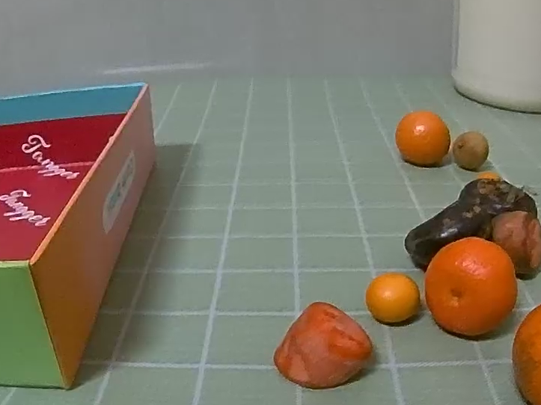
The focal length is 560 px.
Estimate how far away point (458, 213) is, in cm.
24.3
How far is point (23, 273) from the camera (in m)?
0.180
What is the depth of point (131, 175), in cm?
32.1
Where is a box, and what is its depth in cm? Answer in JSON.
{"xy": [10, 246], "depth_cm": 31.2}
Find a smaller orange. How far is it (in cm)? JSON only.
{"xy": [393, 297], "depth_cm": 22.6}
